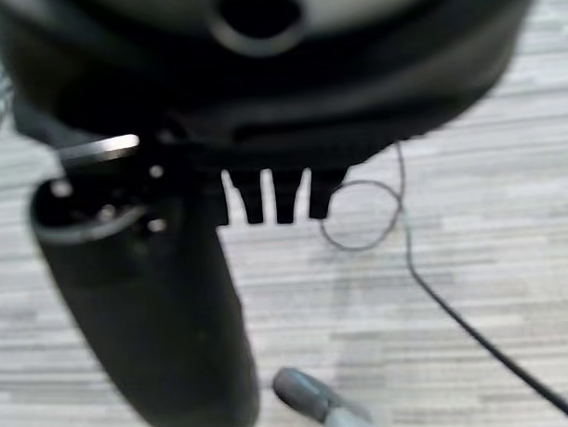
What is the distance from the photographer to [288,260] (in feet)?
2.203

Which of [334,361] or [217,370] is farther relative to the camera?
[334,361]

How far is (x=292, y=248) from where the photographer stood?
0.682 m

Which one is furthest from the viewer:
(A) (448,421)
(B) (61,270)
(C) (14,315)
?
(C) (14,315)

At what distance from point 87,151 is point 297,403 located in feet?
1.877

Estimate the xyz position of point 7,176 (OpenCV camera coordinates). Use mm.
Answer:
(-930, -125, 935)

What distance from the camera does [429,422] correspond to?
0.516 meters

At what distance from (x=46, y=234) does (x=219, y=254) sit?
0.033 meters

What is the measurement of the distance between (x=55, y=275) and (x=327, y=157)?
0.193ft

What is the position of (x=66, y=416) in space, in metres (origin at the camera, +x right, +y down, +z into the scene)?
(-0.495, 0.461, 0.606)

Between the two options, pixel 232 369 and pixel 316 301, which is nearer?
pixel 232 369

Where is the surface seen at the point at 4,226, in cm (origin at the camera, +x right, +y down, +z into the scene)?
(-87.2, 4.1, 85.9)

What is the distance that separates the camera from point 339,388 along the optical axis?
557mm

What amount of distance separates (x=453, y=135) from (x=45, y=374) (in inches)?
46.71

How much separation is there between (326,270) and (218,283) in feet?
1.998

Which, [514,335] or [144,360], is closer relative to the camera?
[144,360]

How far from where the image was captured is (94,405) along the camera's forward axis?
0.604 m

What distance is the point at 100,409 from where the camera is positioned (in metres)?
0.597

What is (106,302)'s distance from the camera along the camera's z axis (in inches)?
2.11

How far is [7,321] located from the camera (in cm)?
72.8

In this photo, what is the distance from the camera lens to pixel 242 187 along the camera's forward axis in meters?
0.131

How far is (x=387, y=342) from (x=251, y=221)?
54.0cm

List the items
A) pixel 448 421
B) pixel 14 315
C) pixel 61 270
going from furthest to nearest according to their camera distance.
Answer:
pixel 14 315
pixel 448 421
pixel 61 270
